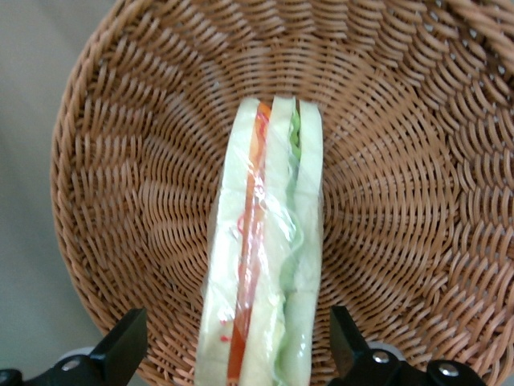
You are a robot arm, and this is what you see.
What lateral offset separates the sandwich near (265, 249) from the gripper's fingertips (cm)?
1.5 centimeters to the right
